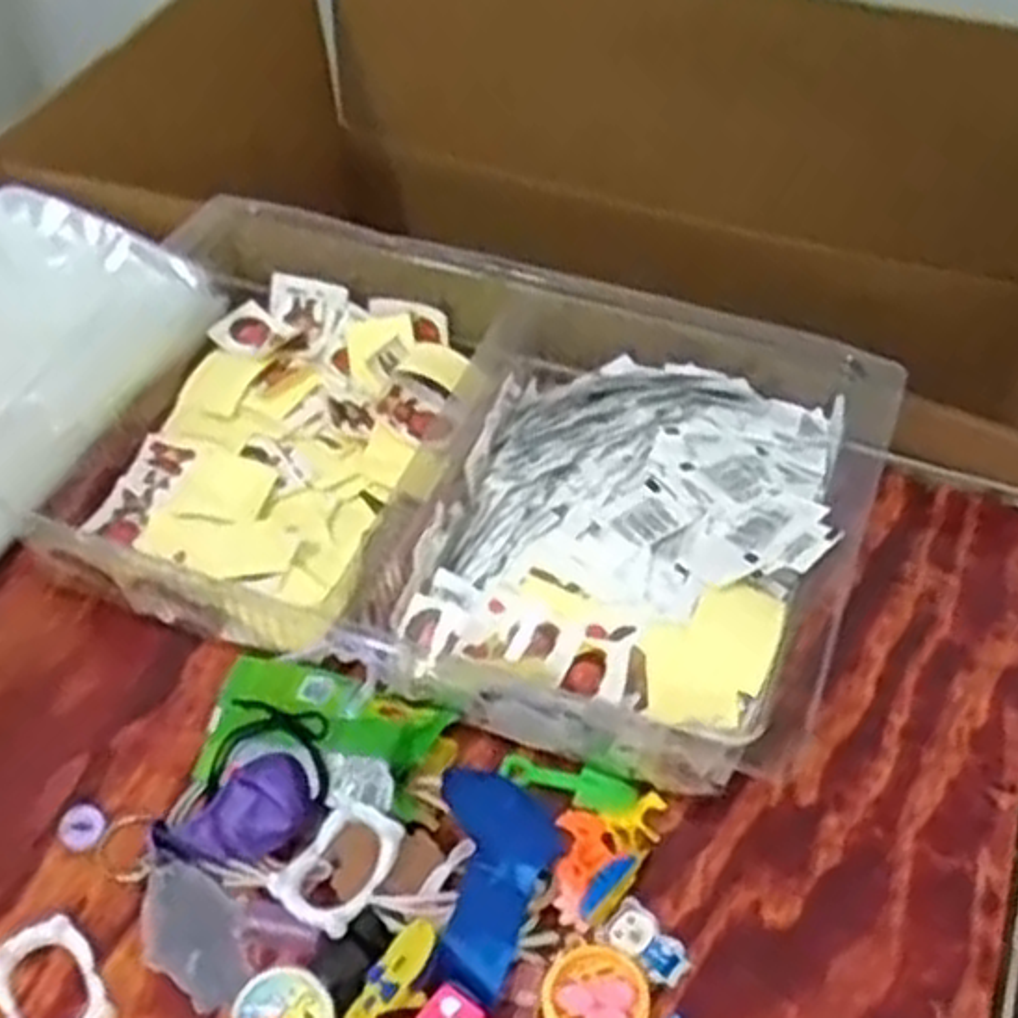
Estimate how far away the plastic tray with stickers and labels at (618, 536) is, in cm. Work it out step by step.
Edges: (404, 473), (842, 617)
Actual size ~ 18.1 cm
Apparent size = sqrt((842 - 404)**2 + (617 - 473)**2) = 461 px
Focal length ~ 1270 px
Distance from the camera = focal length * actual size / apparent size = 1270 * 18.1 / 461 = 49.9 cm
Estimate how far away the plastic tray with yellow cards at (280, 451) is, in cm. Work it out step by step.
Edges: (388, 235), (192, 631)
Actual size ~ 18.7 cm
Apparent size = sqrt((388 - 192)**2 + (631 - 235)**2) = 442 px
Distance from the camera = focal length * actual size / apparent size = 1270 * 18.7 / 442 = 53.7 cm
